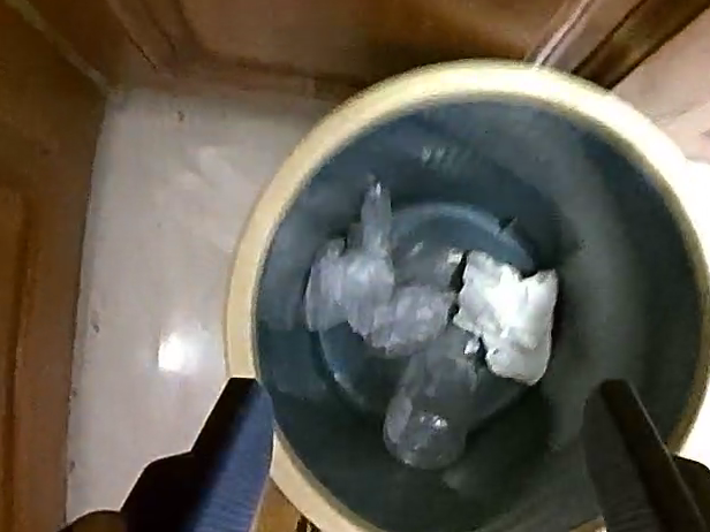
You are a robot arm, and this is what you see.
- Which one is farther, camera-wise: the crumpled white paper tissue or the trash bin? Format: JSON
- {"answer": "crumpled white paper tissue"}
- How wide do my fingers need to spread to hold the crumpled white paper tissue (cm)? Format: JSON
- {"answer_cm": 6.8}
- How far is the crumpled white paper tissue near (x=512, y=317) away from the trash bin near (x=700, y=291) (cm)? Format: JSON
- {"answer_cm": 16.9}
